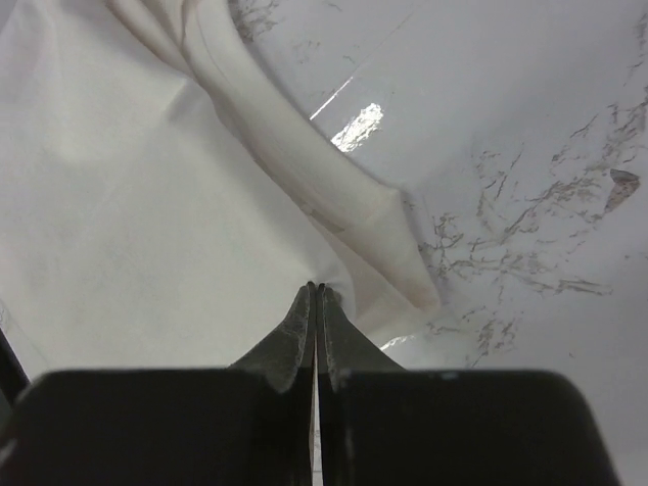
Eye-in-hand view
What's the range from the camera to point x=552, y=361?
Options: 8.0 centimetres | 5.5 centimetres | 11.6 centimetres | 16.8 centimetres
16.8 centimetres
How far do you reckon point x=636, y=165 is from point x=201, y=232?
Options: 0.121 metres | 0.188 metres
0.188 metres
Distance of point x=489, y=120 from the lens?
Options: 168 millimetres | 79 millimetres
168 millimetres
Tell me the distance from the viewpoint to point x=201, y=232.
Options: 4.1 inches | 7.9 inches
7.9 inches
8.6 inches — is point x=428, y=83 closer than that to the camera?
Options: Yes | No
Yes
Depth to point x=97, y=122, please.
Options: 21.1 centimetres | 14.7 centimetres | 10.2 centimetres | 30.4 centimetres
21.1 centimetres
